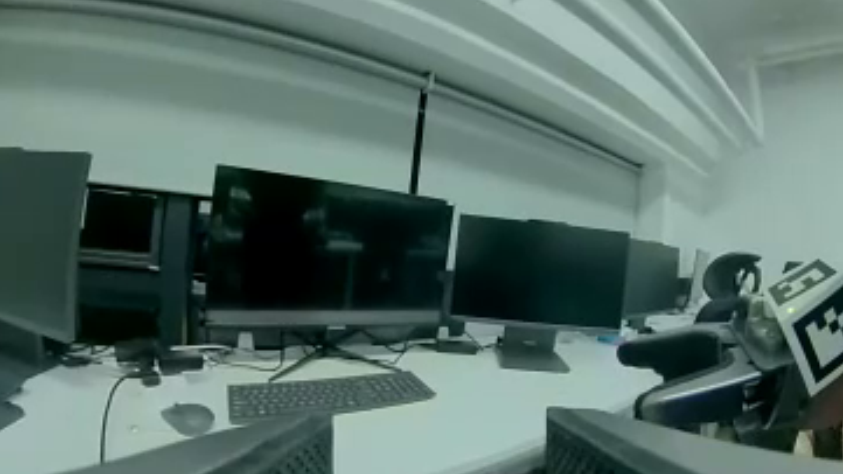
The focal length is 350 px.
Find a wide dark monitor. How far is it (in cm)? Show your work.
Pixel: (297, 253)
Edge pixels: (317, 326), (335, 182)
Size in the image = √((335 - 317)² + (326 - 182)²) = 145 px
Physical size ≈ 35.4 cm
Depth = focal length × physical size / size in the image = 350 × 35.4 / 145 = 85.4 cm
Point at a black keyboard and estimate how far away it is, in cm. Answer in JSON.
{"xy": [251, 402], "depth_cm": 57.8}
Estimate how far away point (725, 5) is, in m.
1.924
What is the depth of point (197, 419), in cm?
49.0
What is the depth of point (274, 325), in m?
0.769
